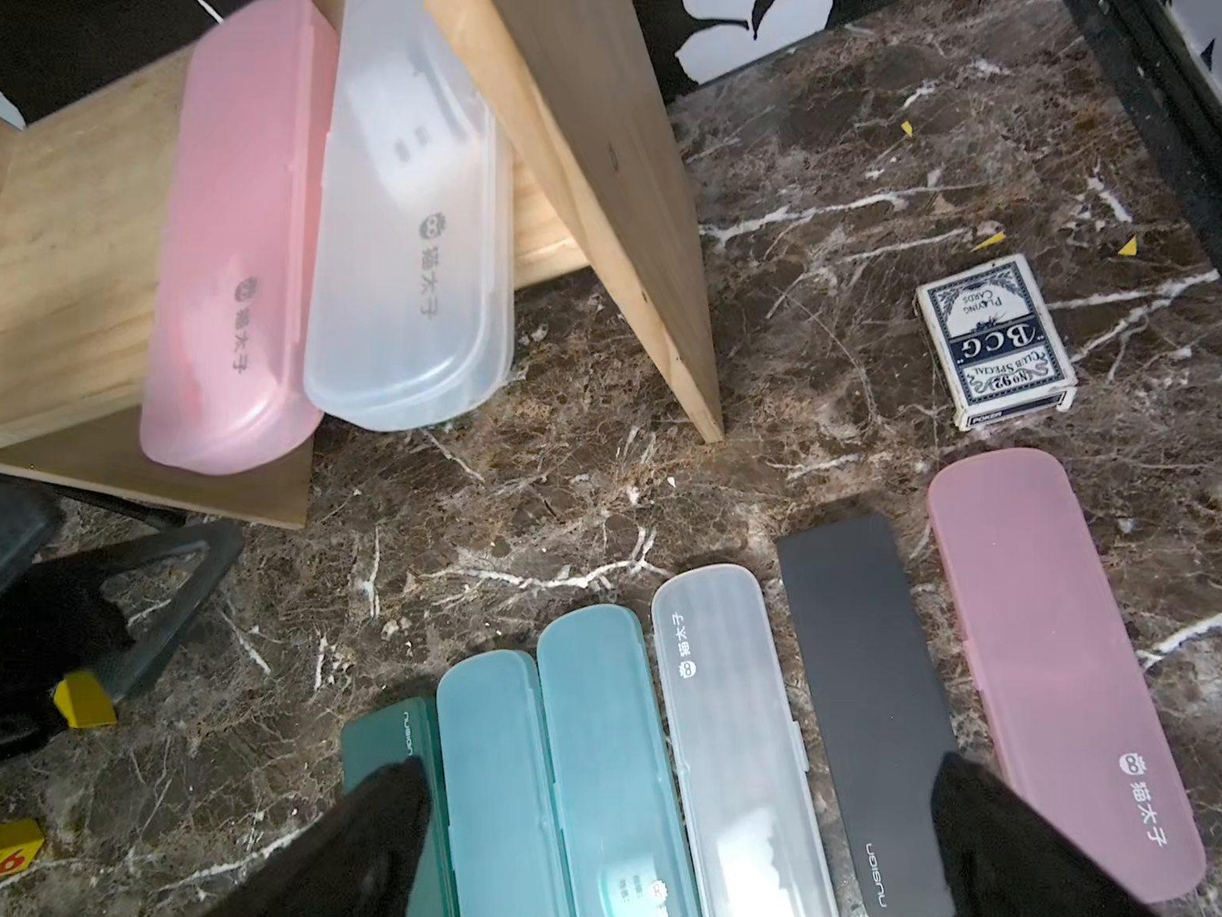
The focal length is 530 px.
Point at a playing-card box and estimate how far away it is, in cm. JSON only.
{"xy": [1002, 354], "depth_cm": 32.9}
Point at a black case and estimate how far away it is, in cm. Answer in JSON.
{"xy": [871, 674], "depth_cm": 30.6}
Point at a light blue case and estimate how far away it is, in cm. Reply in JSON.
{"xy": [615, 788], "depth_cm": 33.8}
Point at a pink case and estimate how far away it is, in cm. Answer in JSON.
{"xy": [1075, 726], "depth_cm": 27.8}
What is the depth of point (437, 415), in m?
0.17
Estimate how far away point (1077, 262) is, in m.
0.35
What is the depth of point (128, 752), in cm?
47.0
